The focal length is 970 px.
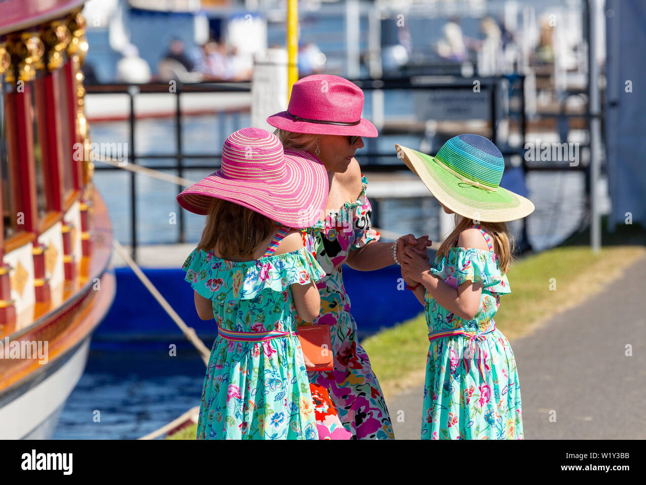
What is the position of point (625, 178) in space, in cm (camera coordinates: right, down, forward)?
(319, -67, 1019)

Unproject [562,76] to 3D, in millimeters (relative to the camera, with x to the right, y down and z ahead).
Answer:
(5125, -3556, 20738)

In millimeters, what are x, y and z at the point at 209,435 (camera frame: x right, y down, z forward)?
(-336, 569, 2858)

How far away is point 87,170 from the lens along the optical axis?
682 cm

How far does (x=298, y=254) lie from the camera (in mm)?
2799

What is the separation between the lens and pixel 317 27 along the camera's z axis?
143 feet

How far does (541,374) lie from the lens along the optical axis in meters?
5.70

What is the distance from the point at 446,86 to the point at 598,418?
5236 millimetres

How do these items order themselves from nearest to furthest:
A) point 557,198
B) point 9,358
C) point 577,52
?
point 9,358
point 557,198
point 577,52

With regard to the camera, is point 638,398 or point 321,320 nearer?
point 321,320

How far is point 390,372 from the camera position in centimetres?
573

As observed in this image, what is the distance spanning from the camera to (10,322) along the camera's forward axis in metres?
4.77

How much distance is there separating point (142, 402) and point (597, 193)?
14.9ft

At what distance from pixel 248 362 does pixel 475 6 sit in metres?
36.2

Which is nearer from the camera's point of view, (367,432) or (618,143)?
(367,432)

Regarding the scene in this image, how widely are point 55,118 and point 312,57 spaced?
2223 centimetres

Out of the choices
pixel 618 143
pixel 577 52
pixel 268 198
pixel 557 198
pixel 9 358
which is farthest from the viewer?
pixel 577 52

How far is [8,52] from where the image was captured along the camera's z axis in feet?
16.0

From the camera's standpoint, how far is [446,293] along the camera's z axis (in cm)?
289

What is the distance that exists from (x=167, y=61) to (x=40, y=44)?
22.5 meters

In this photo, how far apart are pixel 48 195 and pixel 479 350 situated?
3.60 m

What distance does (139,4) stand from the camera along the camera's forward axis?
42.5m
